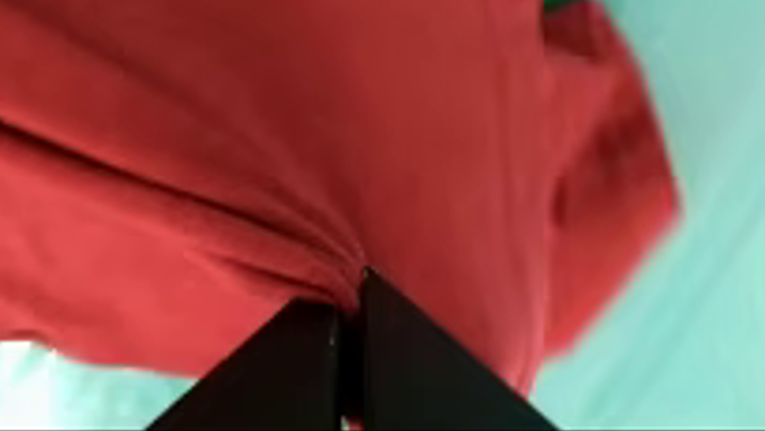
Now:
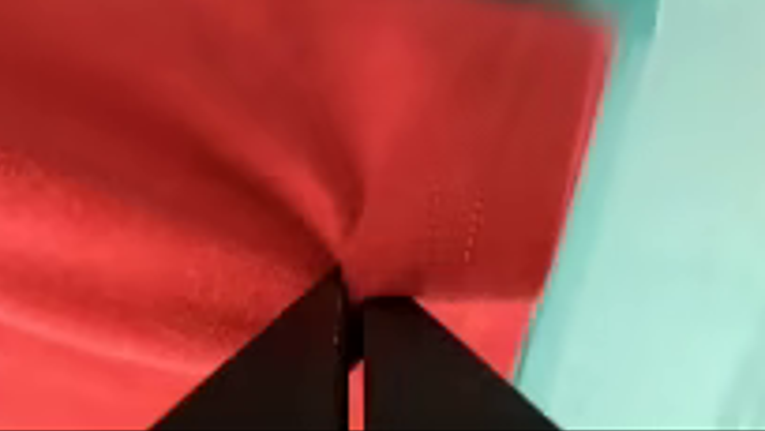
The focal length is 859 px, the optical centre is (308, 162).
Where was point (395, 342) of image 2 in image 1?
on the gripper
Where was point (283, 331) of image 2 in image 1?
on the gripper
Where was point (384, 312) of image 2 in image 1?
on the gripper
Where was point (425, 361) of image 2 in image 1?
on the gripper
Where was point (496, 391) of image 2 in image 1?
on the gripper
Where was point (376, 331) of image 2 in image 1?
on the gripper
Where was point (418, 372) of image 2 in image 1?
on the gripper
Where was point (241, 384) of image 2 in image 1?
on the gripper
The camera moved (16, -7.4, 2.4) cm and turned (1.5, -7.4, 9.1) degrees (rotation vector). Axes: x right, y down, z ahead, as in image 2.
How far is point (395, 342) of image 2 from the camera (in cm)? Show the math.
Same point in image 1: it moves with the camera, so can't triangulate
Estimated depth ≈ 13.0 cm
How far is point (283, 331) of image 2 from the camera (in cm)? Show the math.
Same point in image 1: it moves with the camera, so can't triangulate
Estimated depth ≈ 13.2 cm
